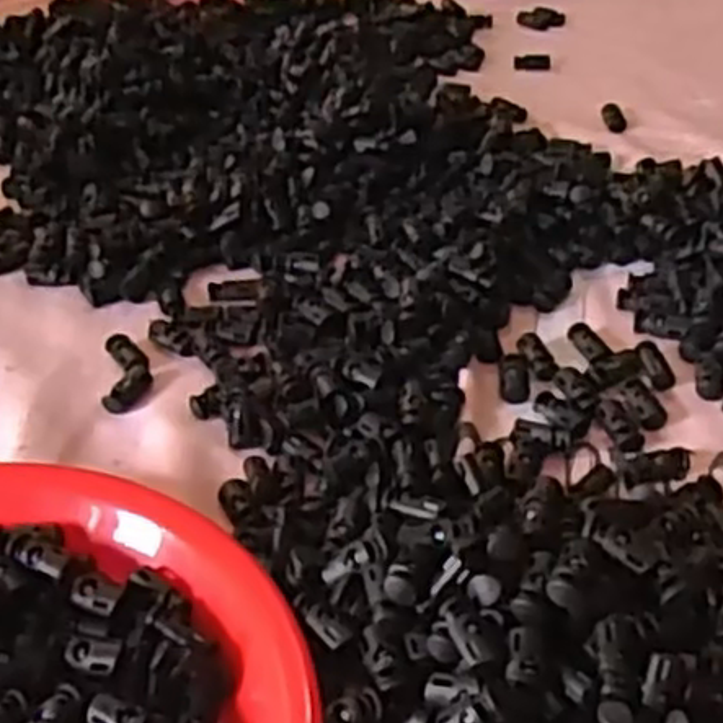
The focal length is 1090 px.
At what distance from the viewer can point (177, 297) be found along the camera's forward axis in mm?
576

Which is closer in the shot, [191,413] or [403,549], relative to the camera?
[403,549]

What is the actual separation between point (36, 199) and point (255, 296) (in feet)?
0.590

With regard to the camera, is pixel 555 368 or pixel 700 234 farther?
pixel 700 234

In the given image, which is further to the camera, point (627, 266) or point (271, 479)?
point (627, 266)

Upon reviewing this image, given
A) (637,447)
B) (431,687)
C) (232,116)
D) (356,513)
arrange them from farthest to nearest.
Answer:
1. (232,116)
2. (637,447)
3. (356,513)
4. (431,687)

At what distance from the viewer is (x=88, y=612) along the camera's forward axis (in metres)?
0.395

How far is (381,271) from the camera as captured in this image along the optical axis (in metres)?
0.559

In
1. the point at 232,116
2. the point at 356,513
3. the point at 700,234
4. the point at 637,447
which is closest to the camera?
the point at 356,513

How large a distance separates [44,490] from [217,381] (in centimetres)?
10.4

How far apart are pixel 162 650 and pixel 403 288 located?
0.749 ft

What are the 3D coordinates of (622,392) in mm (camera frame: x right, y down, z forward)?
(119, 14, 493)

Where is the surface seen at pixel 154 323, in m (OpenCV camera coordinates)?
(-0.106, -0.019, 0.558)

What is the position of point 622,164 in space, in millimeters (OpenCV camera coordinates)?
(160, -121, 666)

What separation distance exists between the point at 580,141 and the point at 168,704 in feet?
1.504

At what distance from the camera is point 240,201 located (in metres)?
0.618

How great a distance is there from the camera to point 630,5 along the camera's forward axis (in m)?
0.867

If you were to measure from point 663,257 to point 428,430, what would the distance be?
0.621ft

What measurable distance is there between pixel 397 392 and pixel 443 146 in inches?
8.98

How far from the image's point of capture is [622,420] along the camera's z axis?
18.87 inches

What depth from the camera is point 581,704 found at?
352 mm

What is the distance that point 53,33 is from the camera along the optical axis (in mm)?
775

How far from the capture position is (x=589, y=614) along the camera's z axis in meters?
0.372
